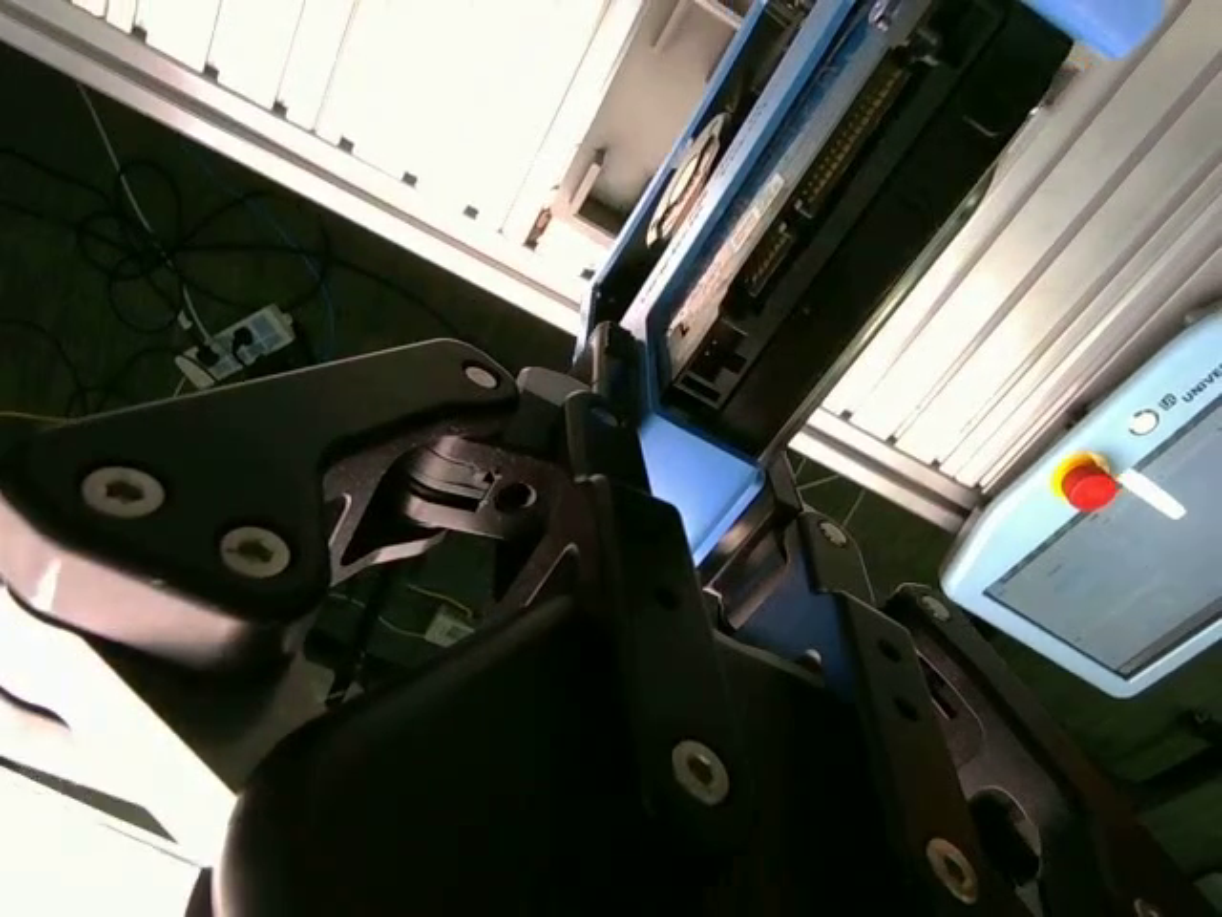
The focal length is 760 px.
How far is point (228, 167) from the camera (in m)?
1.242
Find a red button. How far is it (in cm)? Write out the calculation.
Location: (1089, 486)
Endpoints: (1071, 469), (1106, 505)
Span in the image = sqrt((1106 - 1071)^2 + (505 - 469)^2) = 50 px
Real span ≈ 3.1 cm
Depth = focal length * real span / span in the image = 760 * 3.1 / 50 = 47.1 cm
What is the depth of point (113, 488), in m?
0.069
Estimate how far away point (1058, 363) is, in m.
0.492
